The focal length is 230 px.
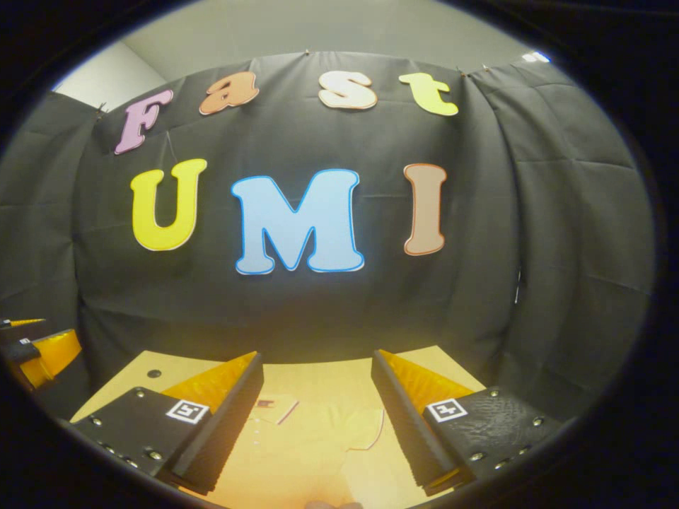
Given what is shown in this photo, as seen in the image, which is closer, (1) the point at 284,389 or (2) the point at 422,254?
(1) the point at 284,389

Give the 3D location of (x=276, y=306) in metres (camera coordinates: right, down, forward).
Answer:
(-0.195, 0.186, 0.675)

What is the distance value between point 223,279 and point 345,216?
1.463ft

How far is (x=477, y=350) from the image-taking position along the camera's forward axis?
0.78m

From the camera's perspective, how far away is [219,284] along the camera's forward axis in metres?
0.66

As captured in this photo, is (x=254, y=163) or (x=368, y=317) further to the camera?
(x=368, y=317)

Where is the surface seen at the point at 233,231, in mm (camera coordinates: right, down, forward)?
(-323, -82, 633)

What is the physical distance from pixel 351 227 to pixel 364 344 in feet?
1.46

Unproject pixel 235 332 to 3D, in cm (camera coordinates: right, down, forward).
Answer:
(-35.6, 30.9, 68.5)

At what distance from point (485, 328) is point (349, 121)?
3.319 ft

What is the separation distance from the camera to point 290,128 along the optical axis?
589 mm

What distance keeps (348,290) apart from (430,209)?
1.254 feet

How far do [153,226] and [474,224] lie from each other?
1124 millimetres

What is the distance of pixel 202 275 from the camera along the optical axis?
0.65m

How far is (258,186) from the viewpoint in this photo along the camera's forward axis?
0.60 metres

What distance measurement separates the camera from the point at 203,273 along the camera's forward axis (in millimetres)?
649

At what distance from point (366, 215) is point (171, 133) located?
0.79 meters

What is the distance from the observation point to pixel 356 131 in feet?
2.00

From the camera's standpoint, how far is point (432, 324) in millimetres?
731

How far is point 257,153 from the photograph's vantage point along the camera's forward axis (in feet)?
1.95

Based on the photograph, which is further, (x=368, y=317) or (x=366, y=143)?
(x=368, y=317)
